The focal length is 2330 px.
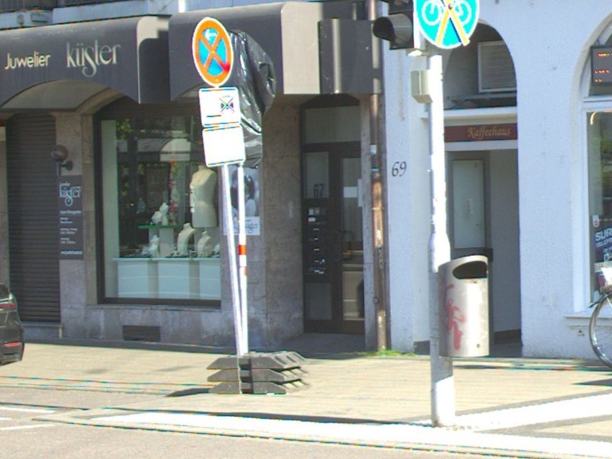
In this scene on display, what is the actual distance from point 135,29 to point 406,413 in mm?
9799

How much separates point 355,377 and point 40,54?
315 inches

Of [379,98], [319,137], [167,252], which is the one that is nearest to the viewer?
[379,98]

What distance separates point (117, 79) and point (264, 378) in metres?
7.93

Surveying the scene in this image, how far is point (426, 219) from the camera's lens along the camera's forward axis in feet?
79.3

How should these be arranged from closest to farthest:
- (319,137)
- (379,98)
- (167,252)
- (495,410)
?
(495,410)
(379,98)
(319,137)
(167,252)

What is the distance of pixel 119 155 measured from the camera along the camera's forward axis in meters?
28.1

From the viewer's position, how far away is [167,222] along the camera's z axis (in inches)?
1107

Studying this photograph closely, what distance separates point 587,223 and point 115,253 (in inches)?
293

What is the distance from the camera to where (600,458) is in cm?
1389

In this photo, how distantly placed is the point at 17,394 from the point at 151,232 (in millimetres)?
12144

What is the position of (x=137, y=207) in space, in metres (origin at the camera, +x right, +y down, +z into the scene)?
(-2.04, -0.26, 28.31)

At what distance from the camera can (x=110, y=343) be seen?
25810 millimetres

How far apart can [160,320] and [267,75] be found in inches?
260

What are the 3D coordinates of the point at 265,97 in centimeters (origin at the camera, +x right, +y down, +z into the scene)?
(-36, -119, 2111)

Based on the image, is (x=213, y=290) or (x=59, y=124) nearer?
(x=213, y=290)

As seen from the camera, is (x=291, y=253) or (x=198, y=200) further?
(x=198, y=200)

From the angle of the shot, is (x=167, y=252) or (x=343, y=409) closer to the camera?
(x=343, y=409)

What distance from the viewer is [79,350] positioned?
25378 mm

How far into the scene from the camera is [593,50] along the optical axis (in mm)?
22448

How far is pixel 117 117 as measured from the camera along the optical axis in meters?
28.1

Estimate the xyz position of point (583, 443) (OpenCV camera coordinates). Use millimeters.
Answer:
(1741, 1339, 14593)

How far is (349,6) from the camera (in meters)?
24.1
